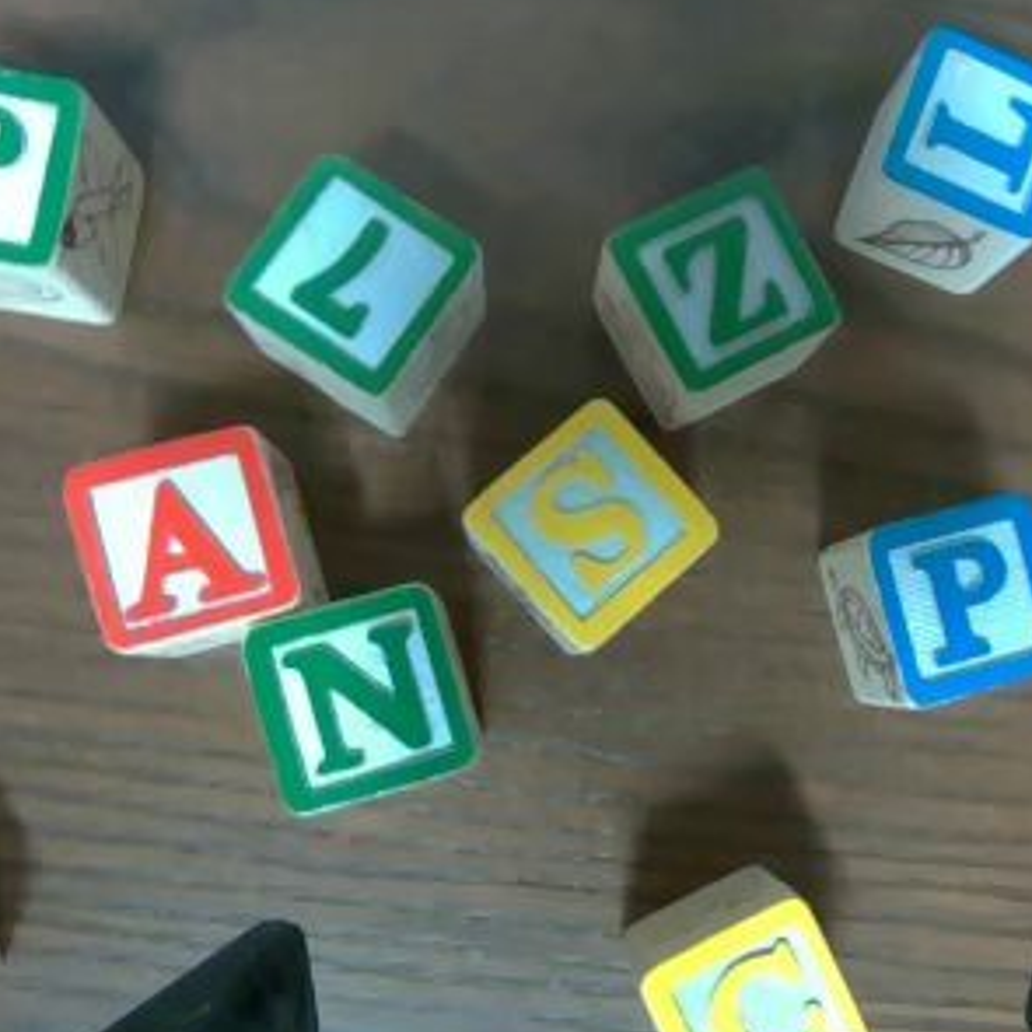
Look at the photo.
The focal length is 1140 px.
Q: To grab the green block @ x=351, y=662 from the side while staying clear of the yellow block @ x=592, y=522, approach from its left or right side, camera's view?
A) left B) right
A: A)
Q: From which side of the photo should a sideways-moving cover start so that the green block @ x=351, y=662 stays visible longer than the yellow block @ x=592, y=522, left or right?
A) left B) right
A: B)
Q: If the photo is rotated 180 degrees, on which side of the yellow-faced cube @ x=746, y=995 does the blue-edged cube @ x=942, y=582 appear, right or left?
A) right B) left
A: B)
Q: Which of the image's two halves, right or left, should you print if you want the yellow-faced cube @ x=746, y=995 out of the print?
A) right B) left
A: B)
